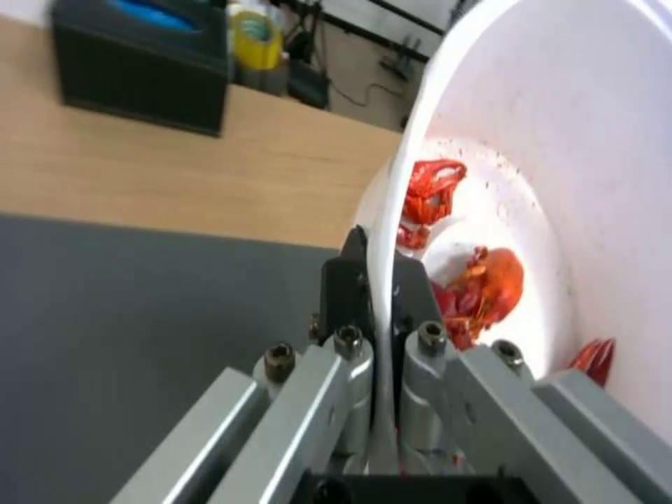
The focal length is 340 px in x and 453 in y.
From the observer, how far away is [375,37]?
3.015m

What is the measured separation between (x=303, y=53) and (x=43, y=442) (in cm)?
208.6

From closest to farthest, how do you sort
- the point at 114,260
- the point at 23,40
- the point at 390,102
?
the point at 114,260 → the point at 23,40 → the point at 390,102

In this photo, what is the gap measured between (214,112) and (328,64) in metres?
2.209

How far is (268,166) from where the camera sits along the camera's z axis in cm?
55.4

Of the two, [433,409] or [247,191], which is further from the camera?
[247,191]

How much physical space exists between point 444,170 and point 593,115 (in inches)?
3.29

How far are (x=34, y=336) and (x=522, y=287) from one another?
41.6cm

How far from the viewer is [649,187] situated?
18.7 centimetres

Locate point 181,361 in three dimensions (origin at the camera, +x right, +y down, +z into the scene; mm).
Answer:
(-162, 86, 359)

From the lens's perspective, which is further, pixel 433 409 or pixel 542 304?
pixel 542 304

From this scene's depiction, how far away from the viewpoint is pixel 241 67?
2.728 feet

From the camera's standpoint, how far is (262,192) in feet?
1.709

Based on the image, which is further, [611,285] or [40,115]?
[40,115]

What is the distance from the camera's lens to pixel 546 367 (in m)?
0.216

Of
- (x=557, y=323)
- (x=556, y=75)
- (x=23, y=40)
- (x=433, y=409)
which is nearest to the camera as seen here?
(x=433, y=409)

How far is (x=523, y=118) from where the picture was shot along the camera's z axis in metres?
0.199

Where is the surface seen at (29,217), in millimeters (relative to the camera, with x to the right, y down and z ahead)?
(-332, -30, 366)

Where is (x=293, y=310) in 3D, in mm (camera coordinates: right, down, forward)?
(-54, 55, 443)

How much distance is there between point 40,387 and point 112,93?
28.8 cm

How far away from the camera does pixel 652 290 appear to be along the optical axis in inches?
7.58

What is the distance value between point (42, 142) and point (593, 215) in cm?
56.8

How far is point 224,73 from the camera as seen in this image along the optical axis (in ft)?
1.565
